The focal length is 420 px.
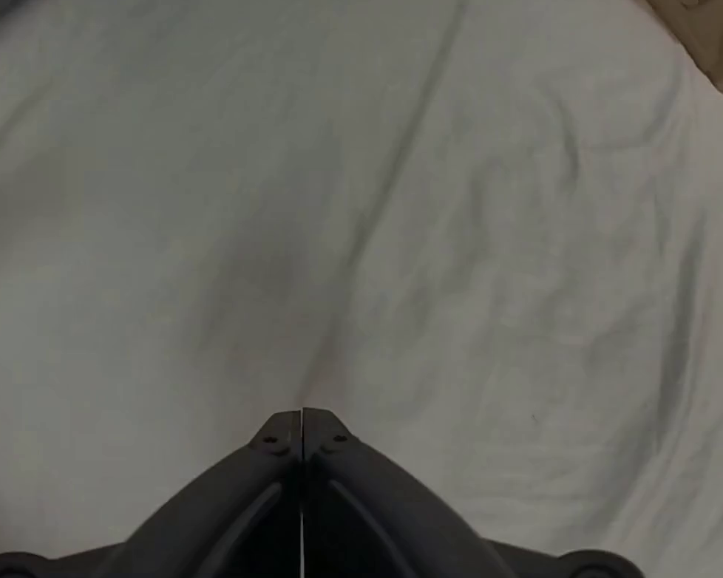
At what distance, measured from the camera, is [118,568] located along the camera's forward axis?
4.8 cm

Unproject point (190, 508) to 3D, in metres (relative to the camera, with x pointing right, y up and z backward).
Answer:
(-0.030, -0.041, -0.066)

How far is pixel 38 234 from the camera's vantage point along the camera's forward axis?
0.294m

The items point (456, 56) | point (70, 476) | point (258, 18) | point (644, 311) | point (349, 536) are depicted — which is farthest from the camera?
point (258, 18)

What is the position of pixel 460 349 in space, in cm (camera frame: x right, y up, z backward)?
(6.2, -3.8, -25.7)

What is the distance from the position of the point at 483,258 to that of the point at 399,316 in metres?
0.074

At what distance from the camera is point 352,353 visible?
0.255 metres

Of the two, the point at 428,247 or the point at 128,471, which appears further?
the point at 428,247

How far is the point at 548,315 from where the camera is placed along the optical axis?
0.266 m

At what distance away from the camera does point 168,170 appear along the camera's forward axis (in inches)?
12.75

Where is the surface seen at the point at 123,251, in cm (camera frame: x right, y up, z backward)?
(-18.2, 2.6, -28.5)

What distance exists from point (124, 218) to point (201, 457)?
0.202 meters

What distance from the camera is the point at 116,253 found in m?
0.285

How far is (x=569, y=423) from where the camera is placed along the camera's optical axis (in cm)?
23.5

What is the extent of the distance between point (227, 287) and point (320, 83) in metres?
0.229

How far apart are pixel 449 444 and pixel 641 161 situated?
1.020 ft

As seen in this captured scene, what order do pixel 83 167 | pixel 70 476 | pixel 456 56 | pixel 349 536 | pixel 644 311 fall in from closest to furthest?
pixel 349 536
pixel 70 476
pixel 644 311
pixel 83 167
pixel 456 56

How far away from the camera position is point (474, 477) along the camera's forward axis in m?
0.224

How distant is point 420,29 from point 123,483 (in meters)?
0.519

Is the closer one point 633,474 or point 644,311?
point 633,474

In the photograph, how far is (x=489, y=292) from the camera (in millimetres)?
274

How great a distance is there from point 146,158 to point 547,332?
13.99 inches
